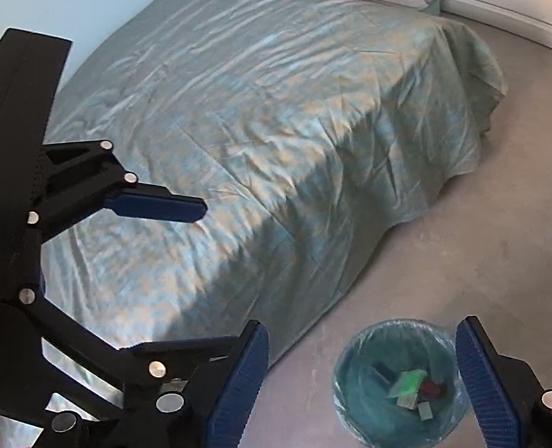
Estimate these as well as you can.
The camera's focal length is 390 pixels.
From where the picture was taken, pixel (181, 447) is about 7.4 cm away.
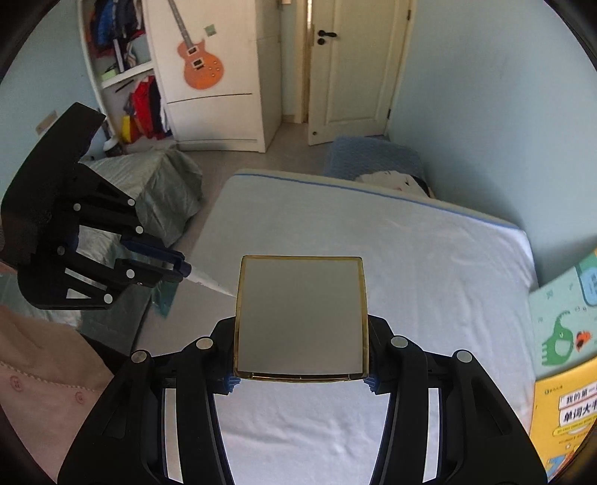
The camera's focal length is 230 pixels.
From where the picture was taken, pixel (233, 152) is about 167.9 cm away.
